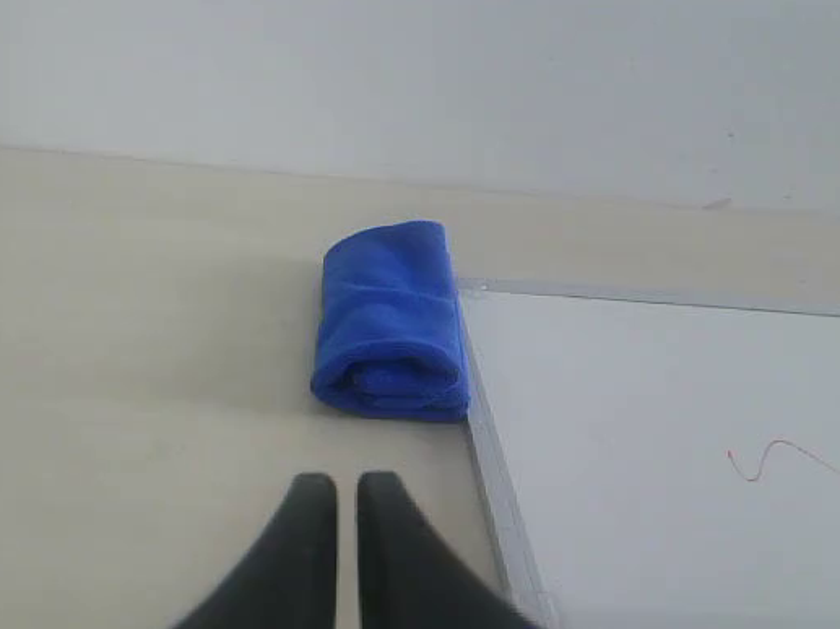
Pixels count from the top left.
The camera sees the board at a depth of 17.0in.
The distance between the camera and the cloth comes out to 16.4in.
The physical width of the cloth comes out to 3.0in.
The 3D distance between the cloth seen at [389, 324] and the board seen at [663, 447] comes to 6.4in.
